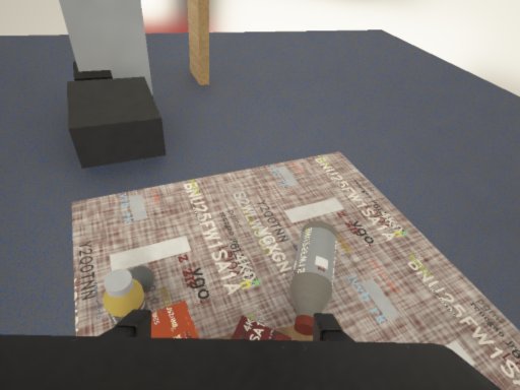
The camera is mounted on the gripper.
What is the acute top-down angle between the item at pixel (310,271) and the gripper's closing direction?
About 77 degrees.
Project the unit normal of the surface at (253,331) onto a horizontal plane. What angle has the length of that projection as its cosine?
About 90 degrees.
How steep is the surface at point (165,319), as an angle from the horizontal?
About 0 degrees.
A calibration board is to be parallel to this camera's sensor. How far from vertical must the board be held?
About 42 degrees.
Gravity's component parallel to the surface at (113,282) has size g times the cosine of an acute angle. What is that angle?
About 90 degrees.
